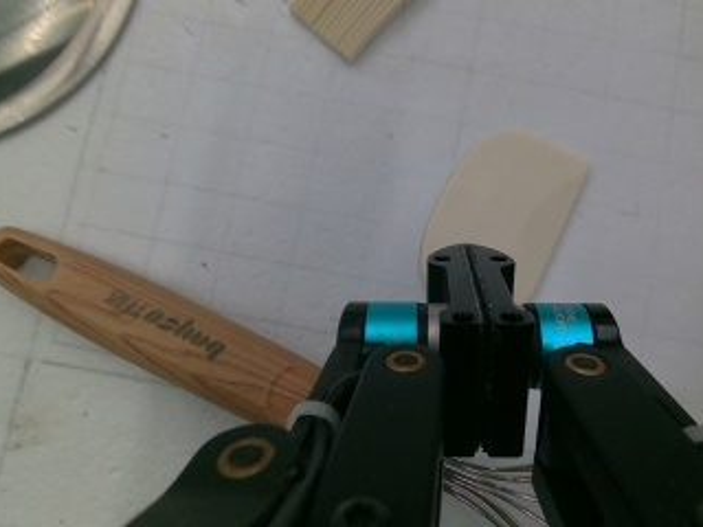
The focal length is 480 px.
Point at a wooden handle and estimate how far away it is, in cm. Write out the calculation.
Location: (152, 326)
Edges: (125, 355), (159, 287)
Size in the image = √((159 - 125)² + (355 - 287)²) = 76 px
Physical size ≈ 2.2 cm
Depth = focal length × physical size / size in the image = 480 × 2.2 / 76 = 13.9 cm
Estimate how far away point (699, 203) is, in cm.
16.4
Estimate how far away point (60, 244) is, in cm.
15.0
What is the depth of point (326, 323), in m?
0.16
